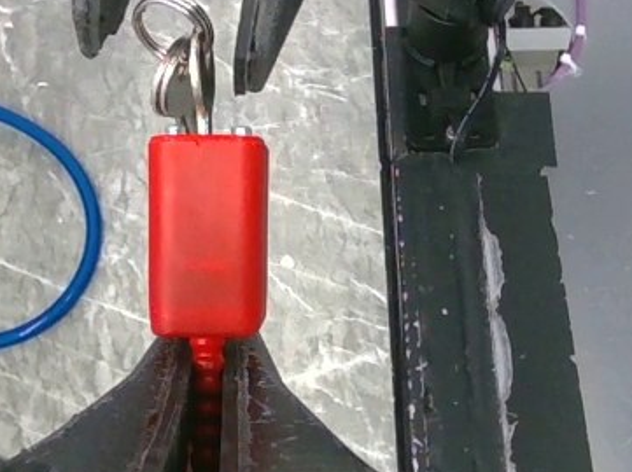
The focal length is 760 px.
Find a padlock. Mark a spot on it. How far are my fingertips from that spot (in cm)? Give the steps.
Where the fingertips would meet: pixel (219, 336), depth: about 14.9 cm
Padlock: pixel (207, 168), depth: about 11.2 cm
Ahead = object depth - fingertip depth = 11.2 - 14.9 = -3.7 cm
Right of the fingertips: about 0.0 cm
Down from the fingertips: about -2.9 cm
Straight-line distance = sqrt(ahead^2 + right^2 + down^2) = sqrt((-3.7)^2 + 0.0^2 + (-2.9)^2) = 4.7 cm
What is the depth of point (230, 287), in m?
0.113
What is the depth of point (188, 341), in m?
0.124
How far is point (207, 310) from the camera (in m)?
0.113
